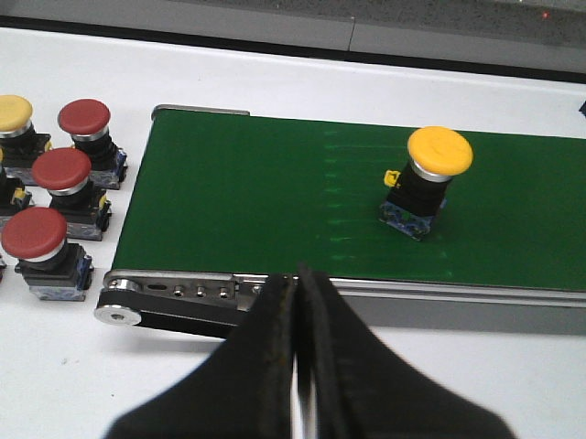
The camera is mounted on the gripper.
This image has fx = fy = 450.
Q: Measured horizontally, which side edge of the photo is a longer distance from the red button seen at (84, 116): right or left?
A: right
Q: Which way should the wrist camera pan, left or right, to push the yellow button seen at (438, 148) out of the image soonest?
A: left
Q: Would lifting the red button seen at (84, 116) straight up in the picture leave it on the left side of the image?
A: yes
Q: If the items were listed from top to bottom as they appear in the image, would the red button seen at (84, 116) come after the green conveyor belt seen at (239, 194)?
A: no
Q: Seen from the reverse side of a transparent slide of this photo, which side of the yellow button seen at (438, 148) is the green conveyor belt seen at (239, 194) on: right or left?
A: right
